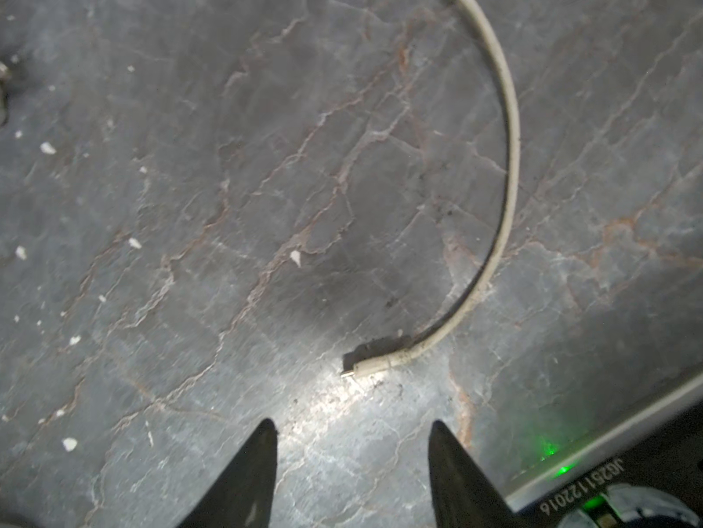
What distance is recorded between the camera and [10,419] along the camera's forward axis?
0.534 feet

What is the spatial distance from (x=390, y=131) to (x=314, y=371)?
0.375 feet

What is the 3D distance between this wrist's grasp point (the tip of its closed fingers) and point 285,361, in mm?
66

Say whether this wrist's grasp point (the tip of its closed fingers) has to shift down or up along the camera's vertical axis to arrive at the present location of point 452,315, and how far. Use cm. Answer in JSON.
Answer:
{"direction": "up", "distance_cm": 2.7}

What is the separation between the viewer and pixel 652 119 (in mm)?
129

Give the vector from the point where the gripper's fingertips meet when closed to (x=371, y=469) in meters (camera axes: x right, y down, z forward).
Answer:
(0.009, 0.051, 0.061)

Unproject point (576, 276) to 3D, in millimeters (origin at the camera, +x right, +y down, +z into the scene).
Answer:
(107, 6, 139)

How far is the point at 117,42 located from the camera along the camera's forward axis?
13.4 centimetres

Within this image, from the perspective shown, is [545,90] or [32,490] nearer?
[545,90]

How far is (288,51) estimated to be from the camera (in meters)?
0.132

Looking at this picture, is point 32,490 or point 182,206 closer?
point 182,206

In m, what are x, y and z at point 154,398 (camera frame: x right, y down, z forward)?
(-0.104, 0.066, 0.157)

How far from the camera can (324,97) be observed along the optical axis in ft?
0.439

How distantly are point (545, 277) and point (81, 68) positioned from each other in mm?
233

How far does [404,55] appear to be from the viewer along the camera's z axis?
0.130 meters

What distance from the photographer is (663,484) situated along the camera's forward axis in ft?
0.443

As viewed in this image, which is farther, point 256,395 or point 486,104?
point 256,395

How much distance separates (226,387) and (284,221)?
3.39 inches

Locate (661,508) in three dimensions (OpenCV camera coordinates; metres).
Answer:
(0.140, 0.103, 0.131)

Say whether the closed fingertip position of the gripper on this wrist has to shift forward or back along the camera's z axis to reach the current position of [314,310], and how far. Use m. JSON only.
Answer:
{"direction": "forward", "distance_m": 0.051}

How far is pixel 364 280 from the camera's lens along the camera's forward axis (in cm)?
14.3

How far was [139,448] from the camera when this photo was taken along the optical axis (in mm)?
161

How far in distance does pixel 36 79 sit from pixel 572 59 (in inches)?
9.49

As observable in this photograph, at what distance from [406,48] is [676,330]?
178 mm

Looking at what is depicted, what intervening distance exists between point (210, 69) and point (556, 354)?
0.676 ft
